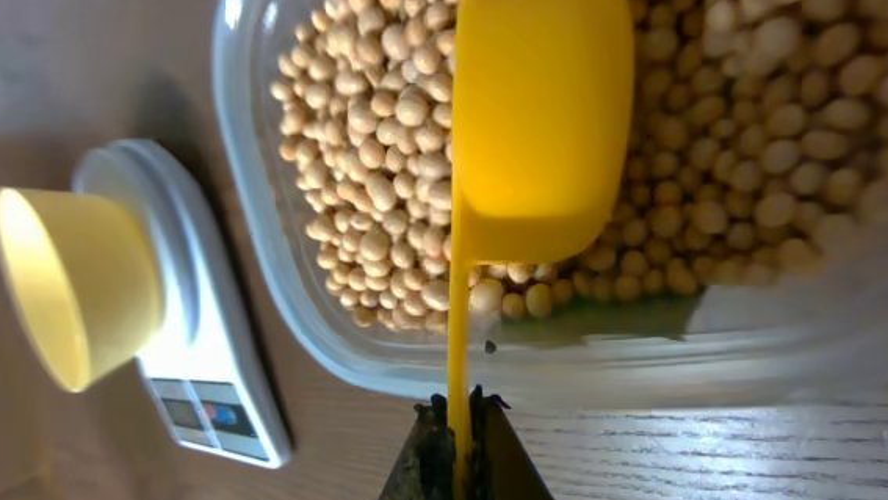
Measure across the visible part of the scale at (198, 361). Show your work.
Physical span ≈ 21.7 cm
Edges: (121, 141), (237, 459)
Apparent span = sqrt((237 - 121)^2 + (459 - 141)^2) = 338 px
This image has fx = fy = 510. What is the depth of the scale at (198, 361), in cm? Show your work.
Depth = focal length * physical span / apparent span = 510 * 21.7 / 338 = 32.7 cm
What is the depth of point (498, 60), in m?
0.089
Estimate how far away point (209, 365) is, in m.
0.315
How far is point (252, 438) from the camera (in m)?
0.313
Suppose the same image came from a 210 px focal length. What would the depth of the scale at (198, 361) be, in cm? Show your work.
Depth = focal length * physical span / apparent span = 210 * 21.7 / 338 = 13.5 cm
